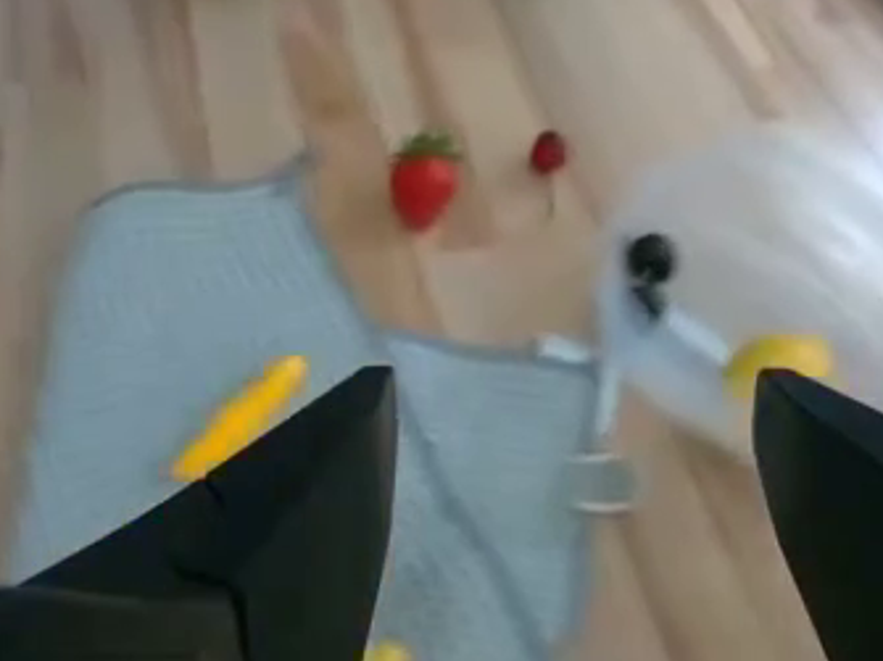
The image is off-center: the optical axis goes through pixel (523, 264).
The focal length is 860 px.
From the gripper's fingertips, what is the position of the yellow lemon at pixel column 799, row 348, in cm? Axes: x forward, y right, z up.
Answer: (25.9, 11.1, -2.0)
